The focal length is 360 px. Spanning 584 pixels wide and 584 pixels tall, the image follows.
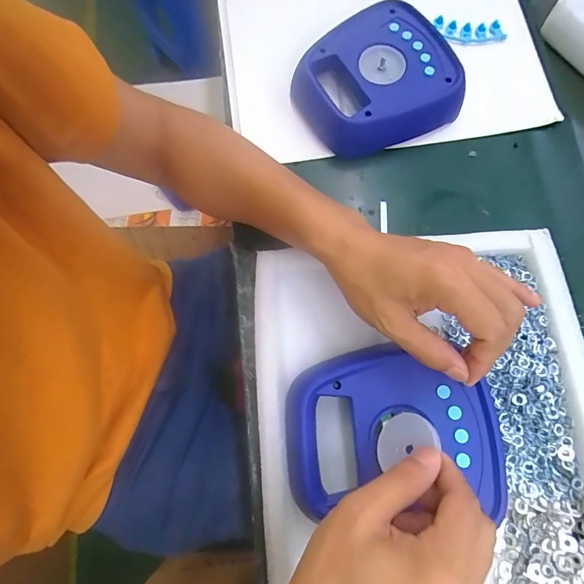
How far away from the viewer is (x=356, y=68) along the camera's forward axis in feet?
1.320

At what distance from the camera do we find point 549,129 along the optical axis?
1.349 ft

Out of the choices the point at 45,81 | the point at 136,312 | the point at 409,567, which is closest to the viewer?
the point at 409,567

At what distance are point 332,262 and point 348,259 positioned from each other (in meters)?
0.015

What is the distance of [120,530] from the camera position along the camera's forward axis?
1.454 feet

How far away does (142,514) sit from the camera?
0.431 meters

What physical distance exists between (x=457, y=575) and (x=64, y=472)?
367 millimetres

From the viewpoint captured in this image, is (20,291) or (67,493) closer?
(20,291)

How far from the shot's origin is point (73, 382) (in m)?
0.352

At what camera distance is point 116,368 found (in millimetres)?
396

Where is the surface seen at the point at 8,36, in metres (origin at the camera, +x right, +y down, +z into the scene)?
(-0.182, -0.165, 0.248)

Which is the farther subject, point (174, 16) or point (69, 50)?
point (174, 16)

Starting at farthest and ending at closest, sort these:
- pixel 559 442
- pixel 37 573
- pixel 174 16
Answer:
1. pixel 174 16
2. pixel 37 573
3. pixel 559 442

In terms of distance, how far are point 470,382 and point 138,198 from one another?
83.4 centimetres

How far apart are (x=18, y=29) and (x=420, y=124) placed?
359 millimetres

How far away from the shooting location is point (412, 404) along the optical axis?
0.294 meters

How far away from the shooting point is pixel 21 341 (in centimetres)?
30.0

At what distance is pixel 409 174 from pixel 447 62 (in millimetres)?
123

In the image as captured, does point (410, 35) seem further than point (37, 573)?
No

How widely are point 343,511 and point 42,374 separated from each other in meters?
0.275

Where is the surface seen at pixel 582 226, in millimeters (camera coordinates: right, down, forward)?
(325, -73, 381)

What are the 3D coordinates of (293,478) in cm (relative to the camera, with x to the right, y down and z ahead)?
(0.3, 16.4, 31.2)

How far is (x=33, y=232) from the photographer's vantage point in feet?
0.979
